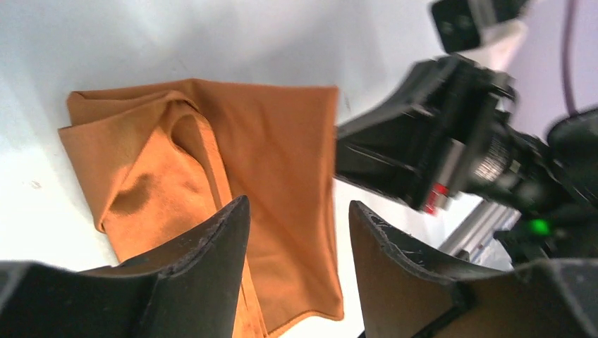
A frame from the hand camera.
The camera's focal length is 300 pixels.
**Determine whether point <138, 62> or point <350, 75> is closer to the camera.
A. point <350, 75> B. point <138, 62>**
B

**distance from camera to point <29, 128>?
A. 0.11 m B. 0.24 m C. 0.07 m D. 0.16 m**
D

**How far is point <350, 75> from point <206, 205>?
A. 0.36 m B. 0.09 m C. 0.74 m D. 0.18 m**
D

